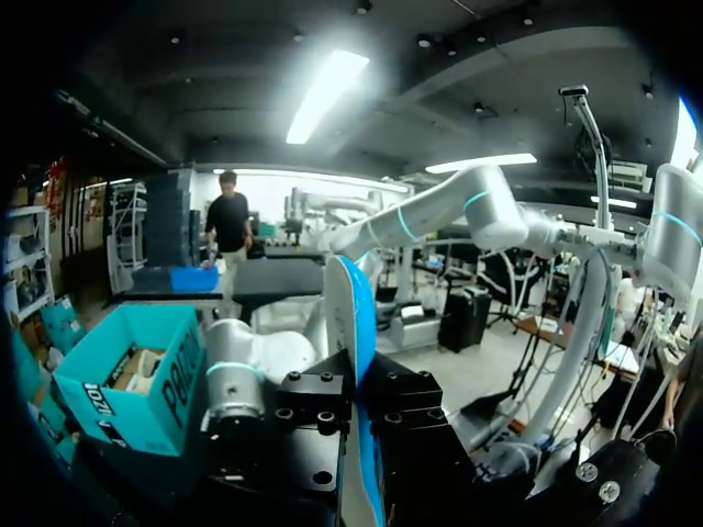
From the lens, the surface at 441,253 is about 219 cm away.
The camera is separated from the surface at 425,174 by 469 cm.
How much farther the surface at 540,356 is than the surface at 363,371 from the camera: 171 cm.
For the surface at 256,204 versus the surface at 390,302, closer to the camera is the surface at 390,302.
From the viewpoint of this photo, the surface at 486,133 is 278 cm away.
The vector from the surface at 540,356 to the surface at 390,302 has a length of 184 cm.
